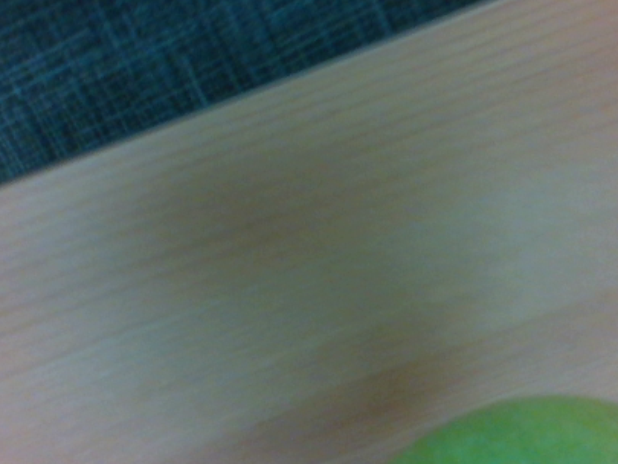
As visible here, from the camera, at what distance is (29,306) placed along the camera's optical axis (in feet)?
0.706

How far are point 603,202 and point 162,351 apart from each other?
0.107 m

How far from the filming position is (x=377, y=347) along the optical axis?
0.714 ft

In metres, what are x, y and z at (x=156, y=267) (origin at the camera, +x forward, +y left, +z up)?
(0.214, 0.035, -0.008)

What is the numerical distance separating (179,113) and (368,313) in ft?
1.553

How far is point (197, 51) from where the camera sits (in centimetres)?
66.0

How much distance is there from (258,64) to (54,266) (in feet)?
1.538

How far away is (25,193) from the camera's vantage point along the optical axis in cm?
21.0

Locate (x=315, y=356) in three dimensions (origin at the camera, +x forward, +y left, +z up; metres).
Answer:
(0.218, -0.001, -0.029)

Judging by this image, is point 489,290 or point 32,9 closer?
point 489,290

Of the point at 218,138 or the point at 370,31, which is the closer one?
the point at 218,138

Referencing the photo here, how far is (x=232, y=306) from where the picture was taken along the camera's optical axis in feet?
0.708

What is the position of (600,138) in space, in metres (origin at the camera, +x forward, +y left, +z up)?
(0.209, -0.066, 0.021)

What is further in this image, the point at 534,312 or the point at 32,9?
the point at 32,9

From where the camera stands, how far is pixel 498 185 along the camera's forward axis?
8.30 inches

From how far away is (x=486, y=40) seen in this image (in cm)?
20.5

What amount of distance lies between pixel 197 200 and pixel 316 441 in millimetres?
63

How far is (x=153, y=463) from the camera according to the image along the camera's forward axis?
0.729 ft

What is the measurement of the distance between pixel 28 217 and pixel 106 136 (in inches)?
18.39

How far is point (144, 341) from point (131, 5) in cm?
48.2

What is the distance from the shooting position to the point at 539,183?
8.31 inches
